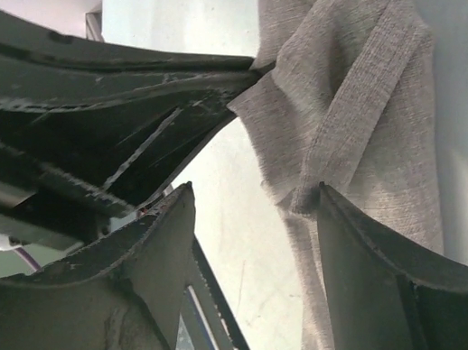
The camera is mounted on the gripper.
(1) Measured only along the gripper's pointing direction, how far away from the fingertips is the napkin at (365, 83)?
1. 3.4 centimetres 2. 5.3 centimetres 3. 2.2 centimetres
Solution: 3
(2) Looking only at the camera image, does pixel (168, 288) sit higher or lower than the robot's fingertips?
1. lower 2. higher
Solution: 1
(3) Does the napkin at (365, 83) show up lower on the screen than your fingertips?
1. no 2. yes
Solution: 1
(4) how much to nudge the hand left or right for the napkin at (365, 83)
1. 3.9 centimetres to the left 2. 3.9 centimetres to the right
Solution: 2
